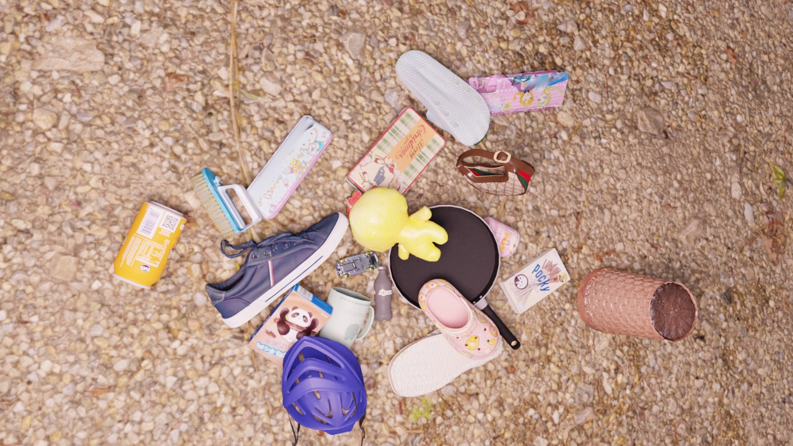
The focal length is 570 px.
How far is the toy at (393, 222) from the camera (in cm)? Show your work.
Edge pixels: (353, 201), (446, 242)
Actual size parallel to the image plane ≈ 19.3 cm
Size in the image = √((446 − 353)² + (242 − 201)²) = 102 px
Distance = focal length × actual size / size in the image = 570 × 19.3 / 102 = 107.9 cm
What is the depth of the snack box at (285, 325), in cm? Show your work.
Edge pixels: (316, 296), (265, 358)
Actual size parallel to the image plane ≈ 14.8 cm
Size in the image = √((316 − 265)² + (358 − 296)²) = 80 px
Distance = focal length × actual size / size in the image = 570 × 14.8 / 80 = 105.5 cm
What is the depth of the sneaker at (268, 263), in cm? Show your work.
Edge pixels: (217, 311), (342, 213)
Actual size parallel to the image plane ≈ 29.3 cm
Size in the image = √((342 − 217)² + (311 − 213)²) = 159 px
Distance = focal length × actual size / size in the image = 570 × 29.3 / 159 = 105.0 cm
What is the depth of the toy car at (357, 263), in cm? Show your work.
Edge pixels: (335, 270), (379, 258)
Actual size parallel to the image plane ≈ 9.0 cm
Size in the image = √((379 − 335)² + (270 − 258)²) = 46 px
Distance = focal length × actual size / size in the image = 570 × 9.0 / 46 = 111.5 cm
